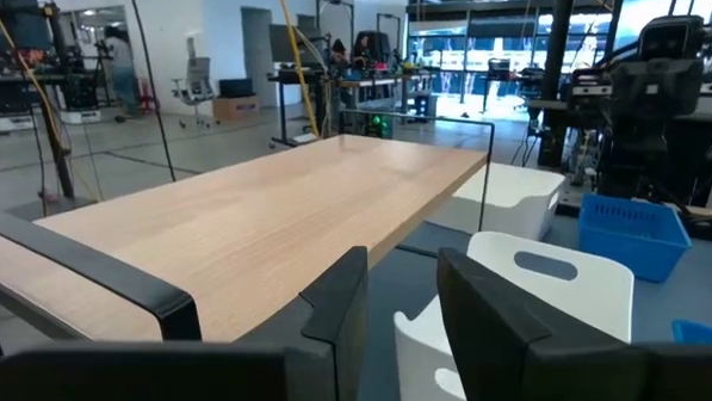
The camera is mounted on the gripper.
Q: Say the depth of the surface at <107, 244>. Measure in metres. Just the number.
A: 0.22
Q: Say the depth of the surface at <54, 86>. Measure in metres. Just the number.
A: 2.36
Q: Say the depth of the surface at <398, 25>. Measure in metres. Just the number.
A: 4.49
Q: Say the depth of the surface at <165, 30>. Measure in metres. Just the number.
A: 5.10
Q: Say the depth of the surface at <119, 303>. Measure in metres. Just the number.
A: 0.16
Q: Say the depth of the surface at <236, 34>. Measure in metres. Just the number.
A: 5.21
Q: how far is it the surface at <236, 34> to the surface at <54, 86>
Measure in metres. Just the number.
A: 3.25
